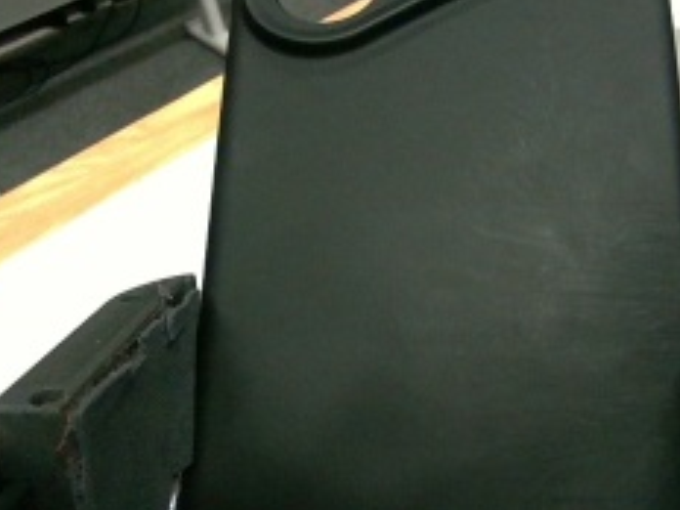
The photo places pixel 315,479 at a depth of 81 millimetres.
Measured from the camera, pixel 449,139 is 94 millimetres away.
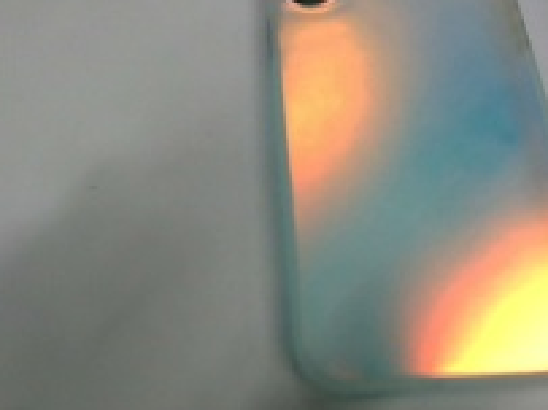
The photo places pixel 82,44 at a depth of 190 millimetres.
Measured from the camera, pixel 498,176 is 172 millimetres away.
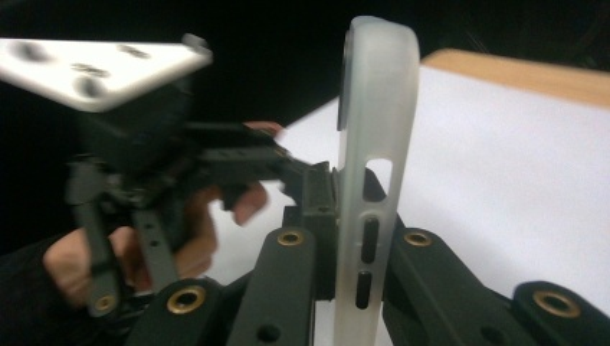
The photo places pixel 399,143 at a depth of 64 millimetres.
Measured from the camera, pixel 327,35 is 1104 millimetres away.
